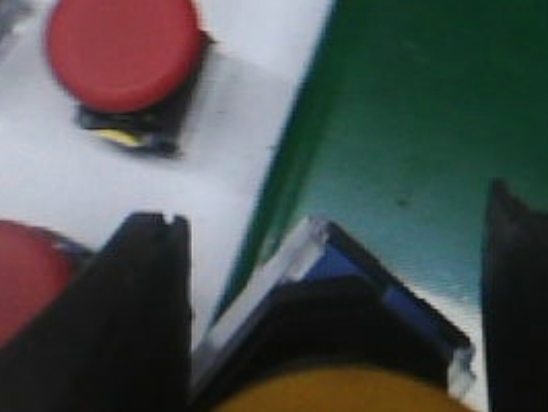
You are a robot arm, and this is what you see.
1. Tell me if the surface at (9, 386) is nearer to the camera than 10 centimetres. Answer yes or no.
Yes.
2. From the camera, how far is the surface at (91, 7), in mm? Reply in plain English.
The camera is separated from the surface at (91, 7) by 245 millimetres.
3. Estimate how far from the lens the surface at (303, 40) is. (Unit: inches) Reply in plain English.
In camera coordinates, the surface at (303, 40) has a depth of 12.6 inches.
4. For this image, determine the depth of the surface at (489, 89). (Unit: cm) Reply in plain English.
In this image, the depth of the surface at (489, 89) is roughly 24.7 centimetres.
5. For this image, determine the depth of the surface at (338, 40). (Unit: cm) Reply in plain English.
The depth of the surface at (338, 40) is 25.0 centimetres.
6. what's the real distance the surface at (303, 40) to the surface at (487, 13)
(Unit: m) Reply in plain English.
The direct distance between the surface at (303, 40) and the surface at (487, 13) works out to 0.083 metres.
